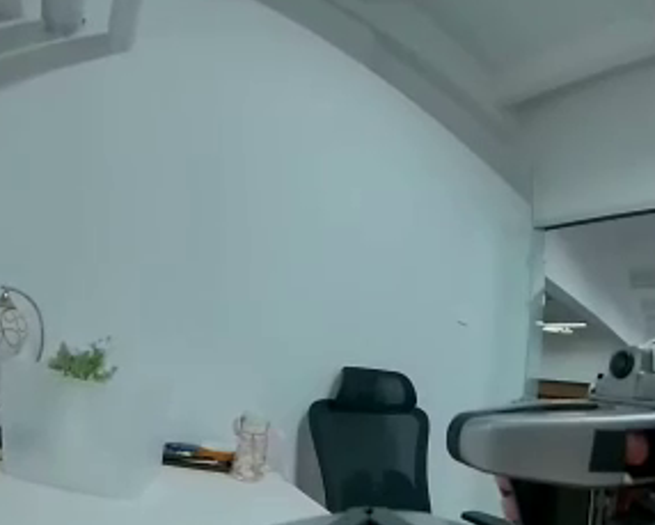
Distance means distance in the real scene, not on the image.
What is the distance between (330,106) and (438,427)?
157.2cm

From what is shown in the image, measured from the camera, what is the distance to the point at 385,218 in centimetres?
153.8

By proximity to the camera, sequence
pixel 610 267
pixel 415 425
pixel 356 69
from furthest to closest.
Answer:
1. pixel 610 267
2. pixel 356 69
3. pixel 415 425

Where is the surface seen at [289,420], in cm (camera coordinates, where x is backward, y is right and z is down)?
(-113.1, -14.2, 55.1)

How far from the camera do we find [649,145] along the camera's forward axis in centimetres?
178.2

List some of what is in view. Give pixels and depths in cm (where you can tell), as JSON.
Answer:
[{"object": "flowers", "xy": [79, 361], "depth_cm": 73.7}, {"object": "basket", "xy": [74, 436], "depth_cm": 69.2}, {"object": "glass", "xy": [250, 445]}]

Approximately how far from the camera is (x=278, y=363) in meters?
1.153

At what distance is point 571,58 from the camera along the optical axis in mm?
2138

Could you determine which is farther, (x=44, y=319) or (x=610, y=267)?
(x=610, y=267)

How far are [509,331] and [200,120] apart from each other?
6.543ft

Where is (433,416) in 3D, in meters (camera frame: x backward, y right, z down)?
(-1.506, 0.516, 0.735)

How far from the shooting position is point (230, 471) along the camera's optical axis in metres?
0.823

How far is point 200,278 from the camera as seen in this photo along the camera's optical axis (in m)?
1.070

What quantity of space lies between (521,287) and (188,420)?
83.59 inches

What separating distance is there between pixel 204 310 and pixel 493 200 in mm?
1844

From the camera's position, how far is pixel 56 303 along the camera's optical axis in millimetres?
836

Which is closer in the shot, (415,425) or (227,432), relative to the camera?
(227,432)

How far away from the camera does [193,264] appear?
3.499ft
